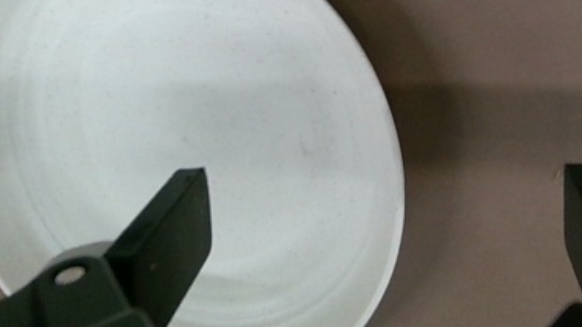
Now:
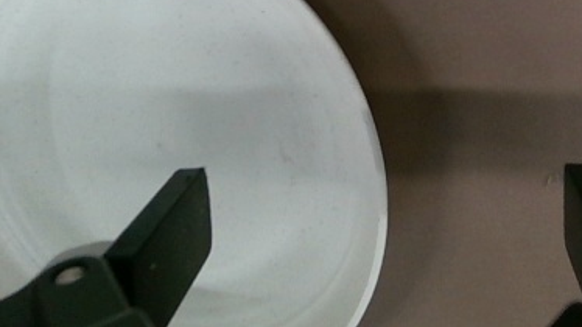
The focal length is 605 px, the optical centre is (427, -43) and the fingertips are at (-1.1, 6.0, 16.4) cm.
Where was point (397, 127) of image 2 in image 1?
[414, 122]
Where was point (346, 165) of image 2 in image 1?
[364, 159]
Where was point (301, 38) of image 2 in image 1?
[322, 37]
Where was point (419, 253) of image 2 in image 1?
[432, 244]
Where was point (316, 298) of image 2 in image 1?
[334, 286]
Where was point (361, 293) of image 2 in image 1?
[377, 282]
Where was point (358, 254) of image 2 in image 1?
[375, 245]
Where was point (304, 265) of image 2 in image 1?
[322, 255]
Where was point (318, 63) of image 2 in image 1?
[338, 60]
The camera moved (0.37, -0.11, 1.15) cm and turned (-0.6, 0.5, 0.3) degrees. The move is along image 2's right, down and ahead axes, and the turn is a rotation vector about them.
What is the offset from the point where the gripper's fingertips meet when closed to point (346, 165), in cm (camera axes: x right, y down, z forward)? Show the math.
In image 1: (364, 159)
Lens distortion: small
Corrected for the turn = (364, 159) rotated by (0.6, -0.5, -0.3) degrees = (360, 153)
Parallax in x = 360 - 346 = 14 px
Pixels from centre = 360 - 427 = -67 px
Depth = (focal length * move right - pixels from centre * move ahead) / parallax = (605 * 0.37 - (-67) * 1.15) / 14 = (223.85 - (-77.05)) / 14 = 300.9 / 14 = 21.5 cm
Right of the camera = (x - centre x) * depth / focal length = (346 - 427) * 21.5 / 605 = -2.9 cm
Down from the camera = (y - centre y) * depth / focal length = (165 - (-43)) * 21.5 / 605 = 7.4 cm
Offset = (right, down, depth) - fingertips = (-2.9, 7.4, 21.5) - (-1.1, 6.0, 16.4) = (-1.8, 1.4, 5.1) cm
If I closed now, would that point be between the fingertips? no
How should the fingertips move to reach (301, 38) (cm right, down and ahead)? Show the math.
In image 1: (322, 37)
Lens distortion: small
Corrected for the turn = (322, 37) rotated by (0.6, -0.5, -0.3) degrees = (317, 31)
Parallax in x = 317 - 301 = 16 px
Pixels from centre = 317 - 427 = -110 px
Depth = (focal length * move right - pixels from centre * move ahead) / parallax = (605 * 0.37 - (-110) * 1.15) / 16 = (223.85 - (-126.5)) / 16 = 350.35 / 16 = 21.9 cm
Right of the camera = (x - centre x) * depth / focal length = (301 - 427) * 21.9 / 605 = -4.6 cm
Down from the camera = (y - centre y) * depth / focal length = (38 - (-43)) * 21.9 / 605 = 2.9 cm
Offset = (right, down, depth) - fingertips = (-4.6, 2.9, 21.9) - (-1.1, 6.0, 16.4) = (-3.5, -3.1, 5.5) cm
If I closed now, would that point be between the fingertips? no
